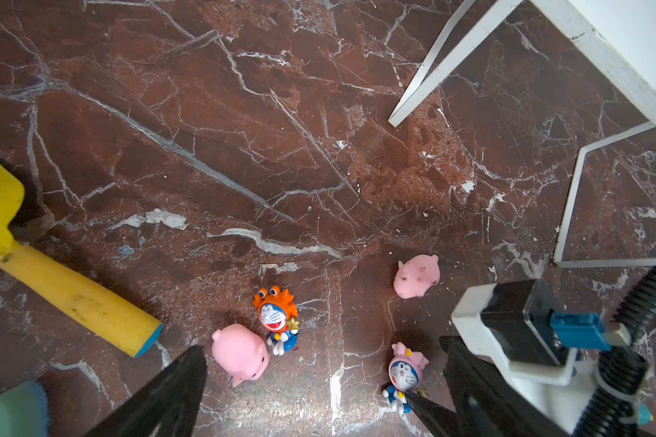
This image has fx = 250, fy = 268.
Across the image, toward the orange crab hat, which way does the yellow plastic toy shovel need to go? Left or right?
Right.
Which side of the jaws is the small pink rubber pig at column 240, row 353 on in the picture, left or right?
Left.
